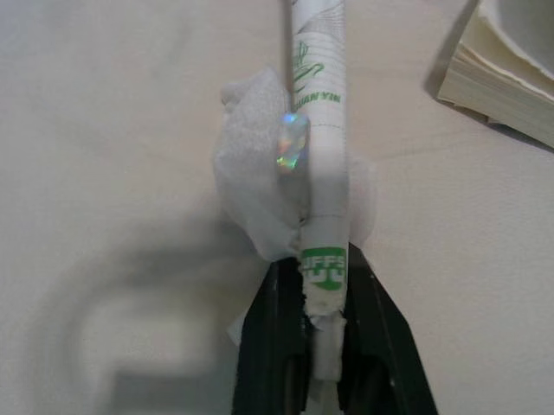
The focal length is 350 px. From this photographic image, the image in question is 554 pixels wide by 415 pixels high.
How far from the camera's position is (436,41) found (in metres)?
0.128

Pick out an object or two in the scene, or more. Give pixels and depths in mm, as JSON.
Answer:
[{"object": "crumpled white scrap", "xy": [252, 189], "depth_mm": 88}, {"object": "white rolled paper wrapper", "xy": [319, 147], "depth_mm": 84}]

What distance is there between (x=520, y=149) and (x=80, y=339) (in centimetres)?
14.7

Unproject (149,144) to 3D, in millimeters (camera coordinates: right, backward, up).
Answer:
(-43, -120, 20)

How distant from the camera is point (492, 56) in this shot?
10.3cm

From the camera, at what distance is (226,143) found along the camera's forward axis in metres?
0.094

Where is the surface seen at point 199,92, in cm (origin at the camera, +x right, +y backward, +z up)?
(-2.8, -12.7, 4.0)

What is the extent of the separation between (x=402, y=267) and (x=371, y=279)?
0.029 metres

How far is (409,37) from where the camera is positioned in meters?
0.129

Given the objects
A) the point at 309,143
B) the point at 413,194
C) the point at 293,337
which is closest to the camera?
the point at 293,337

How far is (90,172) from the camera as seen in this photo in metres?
0.117

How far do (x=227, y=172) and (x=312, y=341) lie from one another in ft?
0.147

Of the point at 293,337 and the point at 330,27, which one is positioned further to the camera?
the point at 330,27

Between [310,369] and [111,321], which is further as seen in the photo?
[111,321]

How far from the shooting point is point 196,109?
0.125 m

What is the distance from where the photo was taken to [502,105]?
0.110m

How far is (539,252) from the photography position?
10.2 centimetres

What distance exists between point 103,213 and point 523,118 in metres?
0.134
